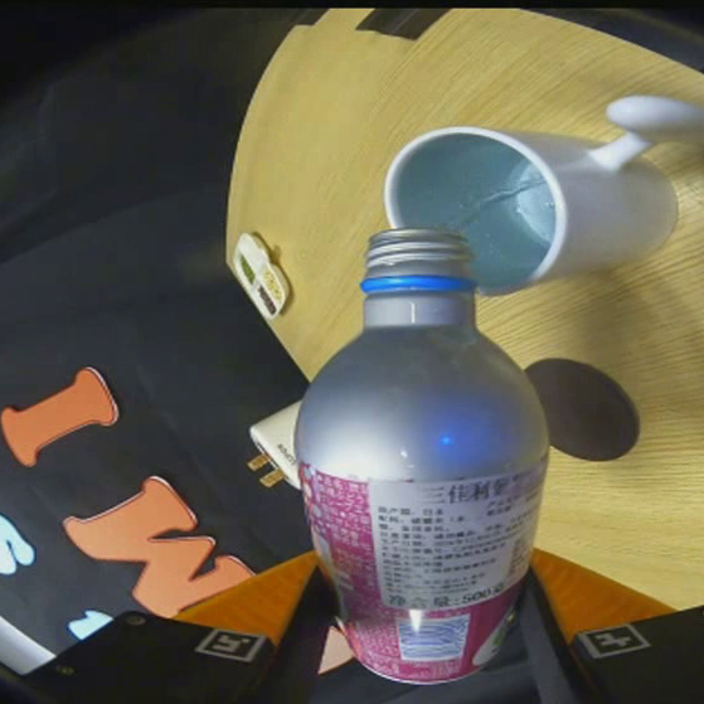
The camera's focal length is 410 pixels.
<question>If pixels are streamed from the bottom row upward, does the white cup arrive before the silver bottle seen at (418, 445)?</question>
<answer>no</answer>
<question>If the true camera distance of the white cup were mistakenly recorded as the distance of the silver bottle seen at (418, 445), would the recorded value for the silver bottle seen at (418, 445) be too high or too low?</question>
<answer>too high</answer>
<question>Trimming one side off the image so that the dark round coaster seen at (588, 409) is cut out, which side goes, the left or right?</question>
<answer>right</answer>
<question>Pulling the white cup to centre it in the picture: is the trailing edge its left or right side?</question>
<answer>right</answer>
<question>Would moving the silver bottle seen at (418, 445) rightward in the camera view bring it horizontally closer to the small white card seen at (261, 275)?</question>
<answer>no</answer>
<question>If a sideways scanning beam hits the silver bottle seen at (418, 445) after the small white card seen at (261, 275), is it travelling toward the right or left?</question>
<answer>right</answer>
